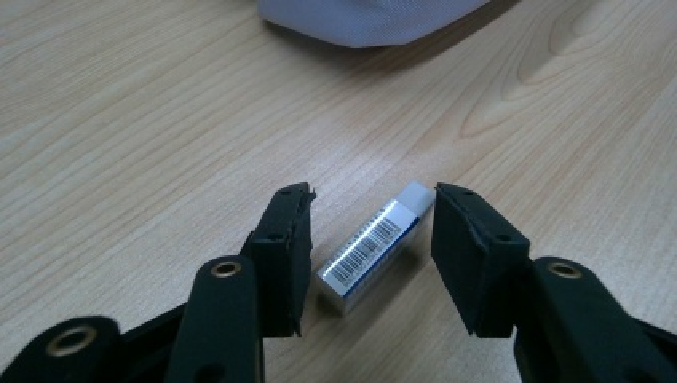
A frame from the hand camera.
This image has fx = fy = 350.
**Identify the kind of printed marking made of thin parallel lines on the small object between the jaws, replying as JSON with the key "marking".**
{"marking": "barcode"}

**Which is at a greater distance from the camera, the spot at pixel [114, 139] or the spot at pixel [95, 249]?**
spot at pixel [114, 139]

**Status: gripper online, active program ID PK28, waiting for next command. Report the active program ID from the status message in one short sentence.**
The active program ID is PK28.

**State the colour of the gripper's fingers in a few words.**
Black

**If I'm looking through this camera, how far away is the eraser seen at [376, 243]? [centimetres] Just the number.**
10.3

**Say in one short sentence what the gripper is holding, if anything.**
The gripper isn't holding anything yet; its jaws are open around an eraser on the table.

